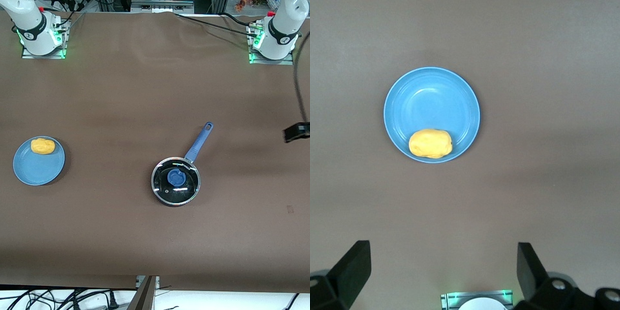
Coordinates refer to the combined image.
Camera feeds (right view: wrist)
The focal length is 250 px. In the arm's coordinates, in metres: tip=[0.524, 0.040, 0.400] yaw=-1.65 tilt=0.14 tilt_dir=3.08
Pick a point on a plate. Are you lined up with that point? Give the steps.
Plate: pixel (432, 97)
Spot straight below the gripper: (455, 136)
Gap right in the image: about -0.046 m
Gap up in the image: about 0.086 m
Image right, in the arm's axes = (cos(yaw), sin(yaw)) = (cos(-1.65), sin(-1.65)) = (-0.079, -0.997)
Image up, in the arm's axes = (-sin(yaw), cos(yaw)) = (0.997, -0.079)
Move = gap right * image right + gap up * image up = -0.046 * (-0.079, -0.997) + 0.086 * (0.997, -0.079) = (0.089, 0.039) m
New position = tip + move = (0.524, 0.040) + (0.089, 0.039) = (0.613, 0.079) m
Distance to move = sqrt(0.089^2 + 0.039^2) = 0.097 m
Lined up (within 0.02 m)? 0.097 >= 0.02, so no
